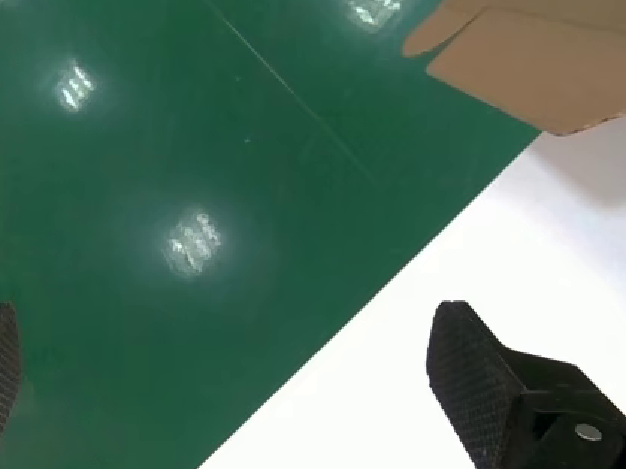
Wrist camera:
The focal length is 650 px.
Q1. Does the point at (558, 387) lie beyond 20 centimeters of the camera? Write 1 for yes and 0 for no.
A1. 0

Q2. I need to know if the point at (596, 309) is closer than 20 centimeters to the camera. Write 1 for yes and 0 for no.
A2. 0

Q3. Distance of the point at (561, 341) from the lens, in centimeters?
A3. 28.5 centimeters

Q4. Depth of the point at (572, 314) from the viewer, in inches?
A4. 11.2 inches

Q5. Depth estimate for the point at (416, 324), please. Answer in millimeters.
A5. 317 millimeters

